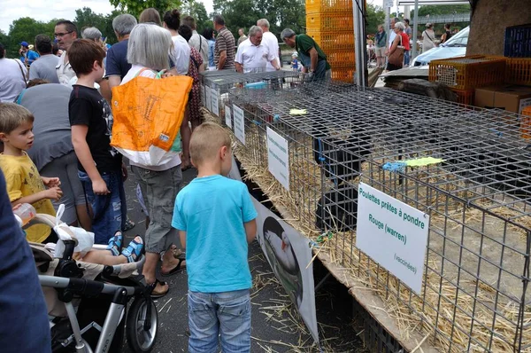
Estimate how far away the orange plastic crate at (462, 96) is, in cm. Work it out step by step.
Edge pixels: (451, 90), (474, 90)
True size ≈ 24.7 cm
Apparent size = 474 - 451 = 23 px
Focal length ≈ 460 px
Depth = focal length * true size / apparent size = 460 * 24.7 / 23 = 494.0 cm
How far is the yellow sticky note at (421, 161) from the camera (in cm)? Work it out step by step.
Edge pixels: (405, 163), (443, 159)
True size ≈ 18.2 cm
Apparent size = sqrt((443 - 405)^2 + (163 - 159)^2) = 38 px
Depth = focal length * true size / apparent size = 460 * 18.2 / 38 = 220.3 cm
